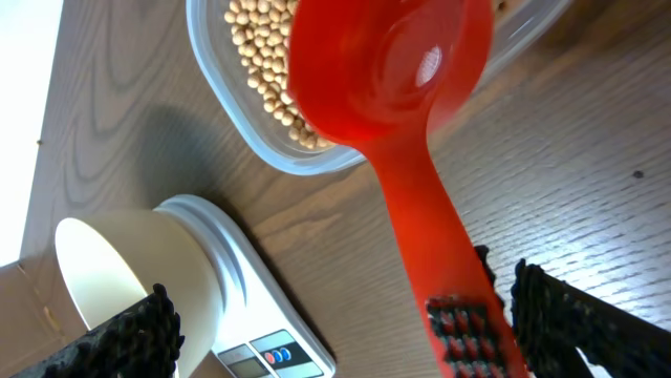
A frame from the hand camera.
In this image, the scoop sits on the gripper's right.
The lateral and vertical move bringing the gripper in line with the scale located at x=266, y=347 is 2.5in to the left and 7.9in down.
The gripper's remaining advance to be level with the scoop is 2.9in.
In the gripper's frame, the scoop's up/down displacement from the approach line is 2.6in up.
